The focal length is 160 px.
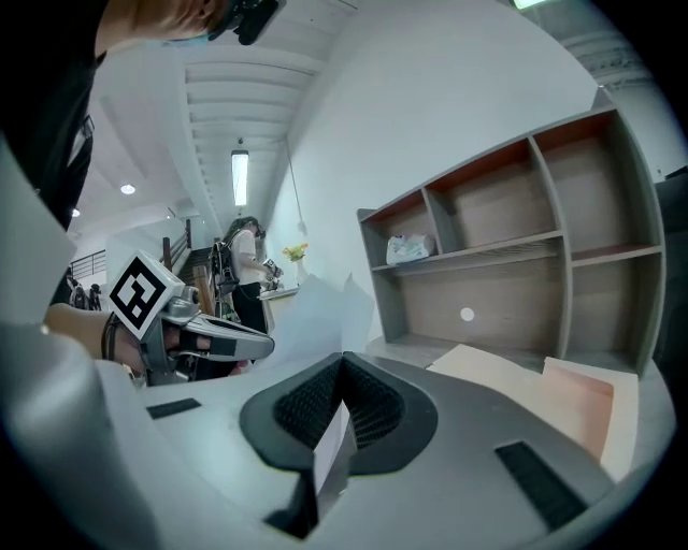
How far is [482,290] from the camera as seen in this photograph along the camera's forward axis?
0.431 m

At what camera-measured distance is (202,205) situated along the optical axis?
2.281 meters

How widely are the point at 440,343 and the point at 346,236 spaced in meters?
0.792

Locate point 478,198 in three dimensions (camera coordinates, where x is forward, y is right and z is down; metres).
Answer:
(0.384, 0.422, -0.236)

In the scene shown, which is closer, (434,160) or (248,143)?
(434,160)

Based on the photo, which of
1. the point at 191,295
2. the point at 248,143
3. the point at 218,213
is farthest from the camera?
the point at 218,213

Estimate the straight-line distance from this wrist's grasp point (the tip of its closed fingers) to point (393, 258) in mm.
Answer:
469

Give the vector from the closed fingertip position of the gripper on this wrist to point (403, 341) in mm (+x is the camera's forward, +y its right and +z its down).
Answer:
(552, 278, 241)

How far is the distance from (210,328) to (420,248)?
52.3cm

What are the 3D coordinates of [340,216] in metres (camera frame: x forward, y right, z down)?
(1.048, -0.013, -0.390)

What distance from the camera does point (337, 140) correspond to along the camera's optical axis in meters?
0.897

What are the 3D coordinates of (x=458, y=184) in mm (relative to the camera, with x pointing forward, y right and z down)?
(409, 369, -287)

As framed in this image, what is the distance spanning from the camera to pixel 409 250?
499mm

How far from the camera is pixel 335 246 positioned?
117.1 cm

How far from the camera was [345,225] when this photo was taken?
3.340 feet

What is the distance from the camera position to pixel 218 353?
0.135 metres

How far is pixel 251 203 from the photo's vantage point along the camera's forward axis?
10.111 ft

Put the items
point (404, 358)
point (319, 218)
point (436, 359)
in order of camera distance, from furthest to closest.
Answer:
1. point (319, 218)
2. point (404, 358)
3. point (436, 359)

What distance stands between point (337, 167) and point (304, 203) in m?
0.626

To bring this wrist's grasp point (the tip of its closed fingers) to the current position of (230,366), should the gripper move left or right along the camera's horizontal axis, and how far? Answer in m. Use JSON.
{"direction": "left", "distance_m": 0.133}

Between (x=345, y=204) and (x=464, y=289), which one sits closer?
(x=464, y=289)

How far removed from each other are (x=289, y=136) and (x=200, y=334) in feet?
7.672

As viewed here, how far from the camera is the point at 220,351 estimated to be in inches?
5.37

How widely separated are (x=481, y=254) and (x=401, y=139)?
1.842 feet

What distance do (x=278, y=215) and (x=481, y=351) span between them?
264.3 centimetres

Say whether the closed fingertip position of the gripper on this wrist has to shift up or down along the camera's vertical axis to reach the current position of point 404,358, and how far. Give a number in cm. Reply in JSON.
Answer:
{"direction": "down", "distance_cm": 25.3}

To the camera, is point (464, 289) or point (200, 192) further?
point (200, 192)
